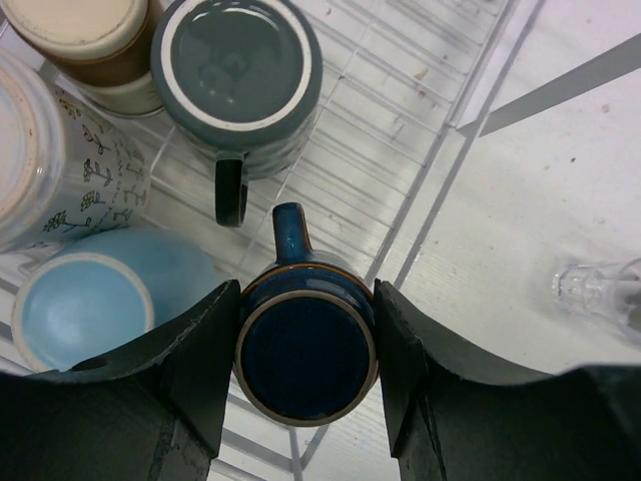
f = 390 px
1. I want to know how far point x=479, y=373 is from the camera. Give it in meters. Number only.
0.069
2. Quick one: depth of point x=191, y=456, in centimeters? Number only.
9.6
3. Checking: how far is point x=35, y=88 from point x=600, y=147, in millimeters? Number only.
428
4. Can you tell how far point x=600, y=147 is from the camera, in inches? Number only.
14.3
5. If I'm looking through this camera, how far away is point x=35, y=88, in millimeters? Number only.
149
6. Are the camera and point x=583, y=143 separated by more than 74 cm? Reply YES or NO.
NO.
